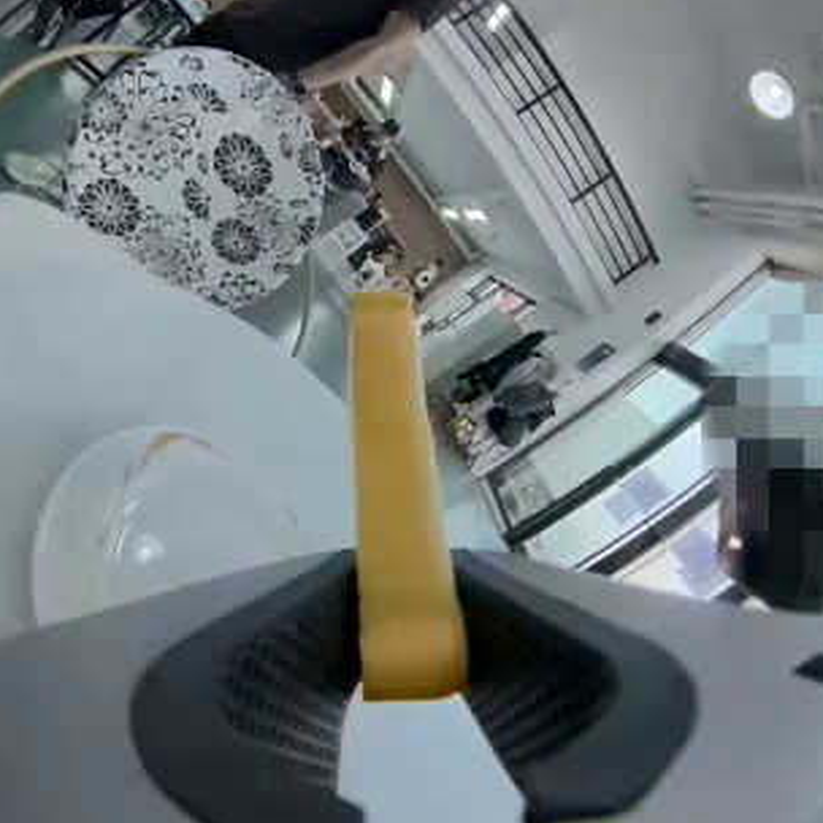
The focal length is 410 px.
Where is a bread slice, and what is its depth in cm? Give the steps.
Pixel: (385, 453)
Endpoints: (355, 497), (439, 493)
Apparent size = √((439 − 355)² + (497 − 493)²) = 84 px
Real size ≈ 2.2 cm
Depth = focal length × real size ÷ apparent size = 410 × 2.2 ÷ 84 = 10.7 cm
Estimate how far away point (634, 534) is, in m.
3.171
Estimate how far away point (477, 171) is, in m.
5.183
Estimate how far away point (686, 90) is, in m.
4.119
